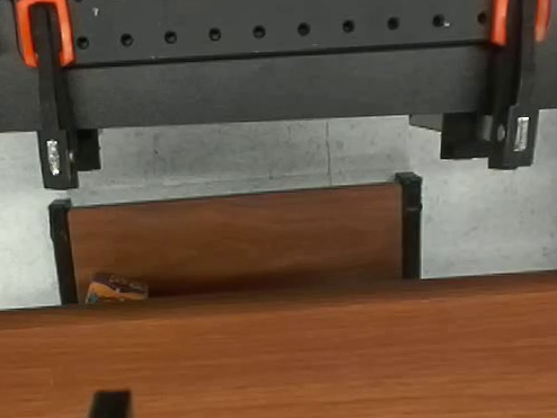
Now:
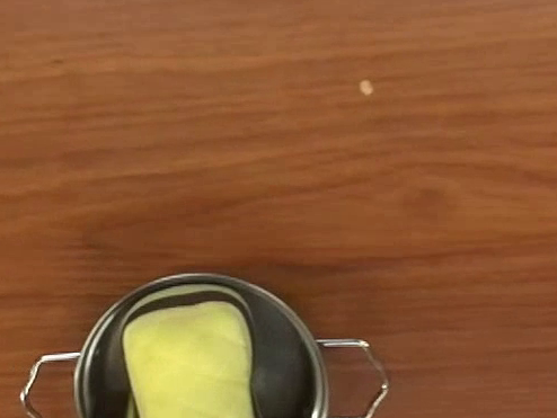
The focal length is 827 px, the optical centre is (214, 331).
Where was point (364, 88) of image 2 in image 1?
out of view
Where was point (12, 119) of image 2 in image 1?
out of view
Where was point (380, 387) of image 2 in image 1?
out of view
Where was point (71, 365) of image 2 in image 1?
out of view
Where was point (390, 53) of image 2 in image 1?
hidden
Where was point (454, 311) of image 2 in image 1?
out of view
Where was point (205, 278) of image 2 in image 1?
out of view
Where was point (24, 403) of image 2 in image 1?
out of view
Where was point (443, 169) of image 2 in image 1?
out of view
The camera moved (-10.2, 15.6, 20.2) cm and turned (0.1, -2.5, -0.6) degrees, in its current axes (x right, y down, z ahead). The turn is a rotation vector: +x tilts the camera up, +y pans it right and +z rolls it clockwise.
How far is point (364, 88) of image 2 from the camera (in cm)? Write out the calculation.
Same point in image 1: out of view, so can't triangulate
Depth ≈ 31.3 cm
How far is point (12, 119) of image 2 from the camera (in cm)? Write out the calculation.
Same point in image 1: out of view, so can't triangulate
Depth ≈ 32.3 cm
